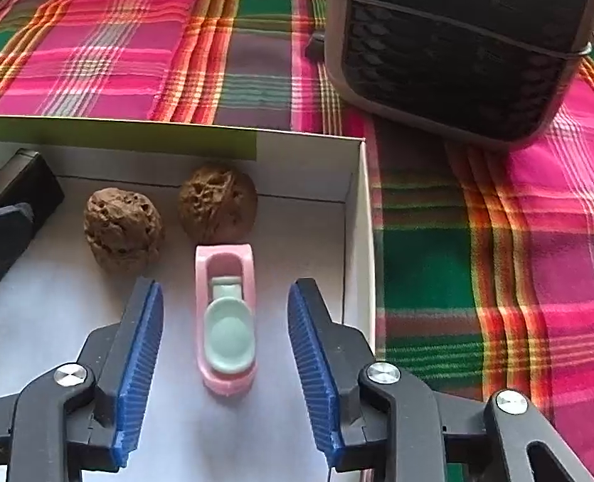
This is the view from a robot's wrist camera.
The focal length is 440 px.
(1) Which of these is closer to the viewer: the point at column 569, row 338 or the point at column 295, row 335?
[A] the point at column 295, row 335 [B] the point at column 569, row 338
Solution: A
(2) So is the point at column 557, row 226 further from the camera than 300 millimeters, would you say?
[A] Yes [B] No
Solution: B
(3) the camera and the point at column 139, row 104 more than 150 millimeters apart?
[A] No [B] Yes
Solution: B
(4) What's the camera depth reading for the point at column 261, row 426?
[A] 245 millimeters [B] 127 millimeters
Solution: B
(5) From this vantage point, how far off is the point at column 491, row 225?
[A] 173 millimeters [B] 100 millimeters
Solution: A
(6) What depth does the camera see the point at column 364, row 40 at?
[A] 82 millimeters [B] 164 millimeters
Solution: B
